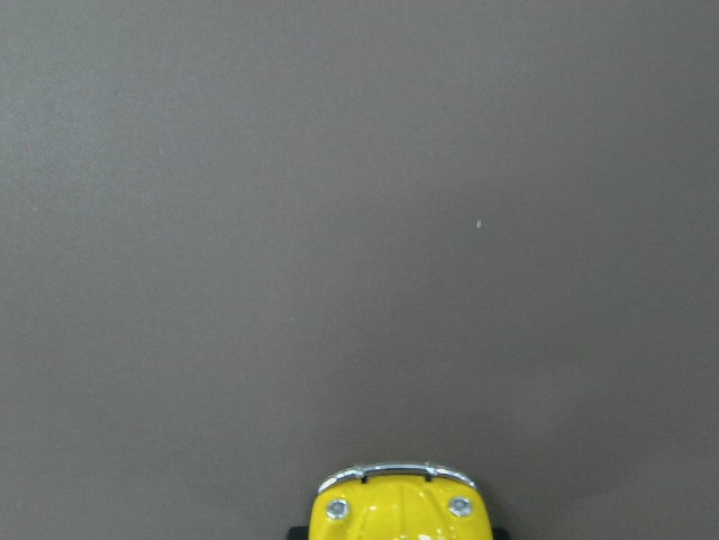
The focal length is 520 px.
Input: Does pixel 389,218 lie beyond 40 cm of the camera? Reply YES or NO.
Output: NO.
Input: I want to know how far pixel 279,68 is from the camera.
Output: 17.3 cm.
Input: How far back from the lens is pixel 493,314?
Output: 16.4 cm.
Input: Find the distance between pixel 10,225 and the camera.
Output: 16.8 cm.
